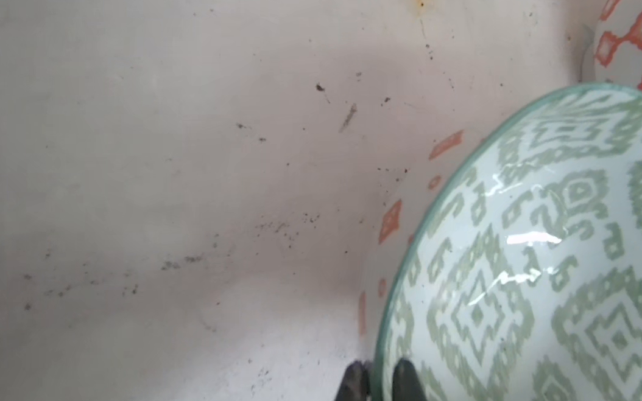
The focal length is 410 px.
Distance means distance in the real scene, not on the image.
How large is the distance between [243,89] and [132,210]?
4.6 cm

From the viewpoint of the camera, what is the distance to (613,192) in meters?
0.125

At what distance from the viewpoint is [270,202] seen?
0.448ft

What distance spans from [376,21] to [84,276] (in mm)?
120

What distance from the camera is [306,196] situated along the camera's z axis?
0.463ft

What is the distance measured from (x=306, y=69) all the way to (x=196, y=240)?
0.063m

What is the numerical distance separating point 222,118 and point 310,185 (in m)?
0.035

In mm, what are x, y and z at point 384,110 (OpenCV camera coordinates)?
(24, -33, 153)

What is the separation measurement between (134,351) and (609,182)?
150 millimetres

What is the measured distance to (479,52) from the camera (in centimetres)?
17.3

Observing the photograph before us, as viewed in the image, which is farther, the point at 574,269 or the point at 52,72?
the point at 574,269

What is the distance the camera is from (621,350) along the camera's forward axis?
0.437 ft

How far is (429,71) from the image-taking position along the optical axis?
161 millimetres

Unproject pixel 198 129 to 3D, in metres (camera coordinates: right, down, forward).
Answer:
(-0.035, -0.021, 0.129)

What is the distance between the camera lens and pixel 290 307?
139 mm

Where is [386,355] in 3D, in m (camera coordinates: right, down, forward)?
(0.014, 0.029, 0.086)

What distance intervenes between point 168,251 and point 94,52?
55 mm

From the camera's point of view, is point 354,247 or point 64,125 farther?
point 354,247

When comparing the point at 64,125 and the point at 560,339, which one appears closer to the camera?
the point at 64,125

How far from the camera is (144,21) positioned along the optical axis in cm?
12.3

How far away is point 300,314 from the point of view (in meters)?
0.140
